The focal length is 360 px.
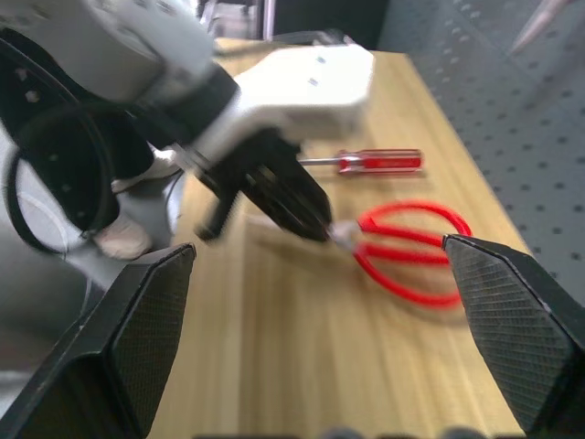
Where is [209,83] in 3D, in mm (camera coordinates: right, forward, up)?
(-38, 180, 67)

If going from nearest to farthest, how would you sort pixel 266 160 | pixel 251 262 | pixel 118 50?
pixel 118 50, pixel 266 160, pixel 251 262

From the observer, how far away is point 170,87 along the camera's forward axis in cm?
17.1

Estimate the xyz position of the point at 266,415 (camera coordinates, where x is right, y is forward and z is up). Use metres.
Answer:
(-0.011, 0.203, -0.112)

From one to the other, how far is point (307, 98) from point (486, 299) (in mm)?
122

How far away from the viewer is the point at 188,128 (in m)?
0.19

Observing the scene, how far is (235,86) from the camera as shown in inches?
7.41

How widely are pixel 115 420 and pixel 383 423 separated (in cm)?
18.0

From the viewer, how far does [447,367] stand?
222 mm

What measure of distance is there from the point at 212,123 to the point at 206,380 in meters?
0.15

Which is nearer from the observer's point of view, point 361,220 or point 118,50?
point 118,50

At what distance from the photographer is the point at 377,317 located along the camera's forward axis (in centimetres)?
24.1

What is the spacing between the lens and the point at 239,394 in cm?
20.9

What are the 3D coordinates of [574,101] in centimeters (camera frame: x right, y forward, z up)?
(22.0, 27.3, 9.0)

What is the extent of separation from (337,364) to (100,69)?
0.20m

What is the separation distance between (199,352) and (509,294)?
0.19 meters

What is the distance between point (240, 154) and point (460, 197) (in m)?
0.23

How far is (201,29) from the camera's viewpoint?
0.18 metres

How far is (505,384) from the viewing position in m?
0.07

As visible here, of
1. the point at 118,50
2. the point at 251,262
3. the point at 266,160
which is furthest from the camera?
the point at 251,262

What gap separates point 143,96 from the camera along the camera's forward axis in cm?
17.4

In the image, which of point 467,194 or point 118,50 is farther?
point 467,194

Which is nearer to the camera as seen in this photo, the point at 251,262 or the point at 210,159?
the point at 210,159
